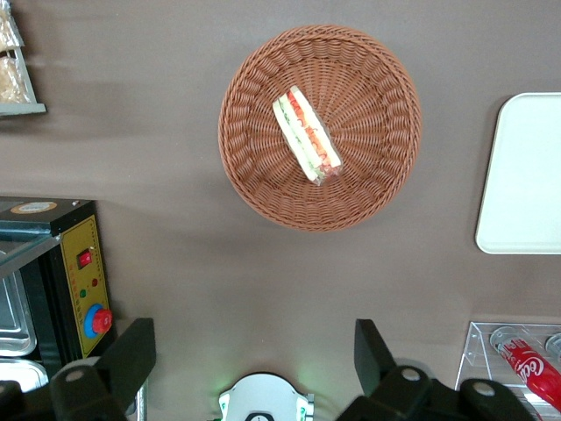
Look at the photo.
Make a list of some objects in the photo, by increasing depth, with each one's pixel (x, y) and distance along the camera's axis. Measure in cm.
wrapped sandwich: [306, 135]; 45.5 cm
brown wicker basket: [368, 102]; 51.2 cm
white rack: [33, 103]; 52.7 cm
red soda bottle: [540, 377]; 55.8 cm
white tray: [521, 208]; 57.0 cm
clear plastic bin: [479, 359]; 67.2 cm

